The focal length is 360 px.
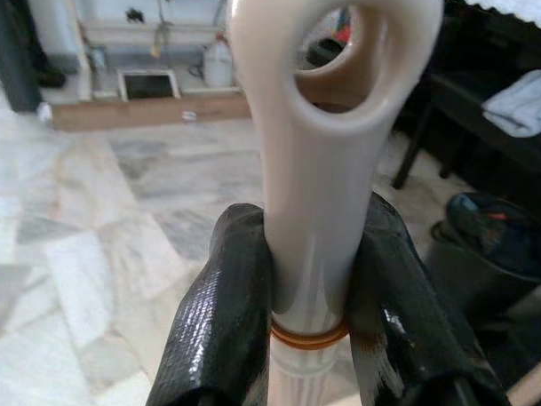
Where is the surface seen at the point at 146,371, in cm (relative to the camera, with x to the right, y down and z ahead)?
(-26.9, 36.5, 79.1)

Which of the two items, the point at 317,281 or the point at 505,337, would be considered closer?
the point at 317,281

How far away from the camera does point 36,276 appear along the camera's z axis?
0.924 meters

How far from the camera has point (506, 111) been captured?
0.872m

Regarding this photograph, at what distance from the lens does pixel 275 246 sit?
74 mm

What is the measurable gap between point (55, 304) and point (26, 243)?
8.98 inches

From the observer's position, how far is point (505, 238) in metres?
0.838

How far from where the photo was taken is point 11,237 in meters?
1.002

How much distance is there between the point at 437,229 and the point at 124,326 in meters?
0.809

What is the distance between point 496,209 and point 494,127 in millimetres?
222

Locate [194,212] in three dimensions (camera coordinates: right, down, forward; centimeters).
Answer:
(-23.8, 3.0, 115.5)

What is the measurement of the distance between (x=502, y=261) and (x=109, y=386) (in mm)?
904

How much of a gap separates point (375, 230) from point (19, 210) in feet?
4.121

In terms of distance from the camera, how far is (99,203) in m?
1.138

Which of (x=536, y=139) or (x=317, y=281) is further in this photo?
(x=536, y=139)

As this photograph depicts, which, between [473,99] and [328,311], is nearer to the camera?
[328,311]

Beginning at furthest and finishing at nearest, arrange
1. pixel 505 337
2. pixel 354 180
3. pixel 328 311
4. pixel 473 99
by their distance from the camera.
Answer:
pixel 473 99, pixel 505 337, pixel 328 311, pixel 354 180

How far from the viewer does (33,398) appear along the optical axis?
73.7cm

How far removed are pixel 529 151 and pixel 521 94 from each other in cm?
14.3

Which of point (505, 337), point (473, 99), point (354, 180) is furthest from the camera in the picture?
point (473, 99)

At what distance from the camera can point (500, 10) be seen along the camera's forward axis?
0.944 meters

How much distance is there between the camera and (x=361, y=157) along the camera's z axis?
61mm

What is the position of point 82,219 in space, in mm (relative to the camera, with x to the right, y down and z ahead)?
(-555, 49, 1079)
